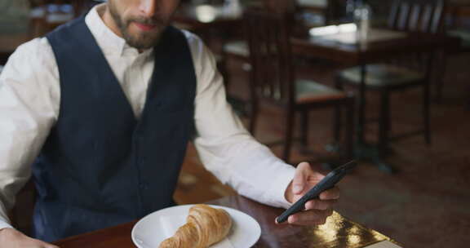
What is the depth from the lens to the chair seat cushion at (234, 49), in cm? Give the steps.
Edge pixels: (223, 46), (249, 51)
Actual size across the line of sight ≈ 22.5 cm
Size in the image = sqrt((249 - 223)^2 + (51 - 46)^2) = 26 px
Focal length ≈ 540 px
Distance from the camera = focal length * actual size / size in the image = 540 * 22.5 / 26 = 467.3 cm
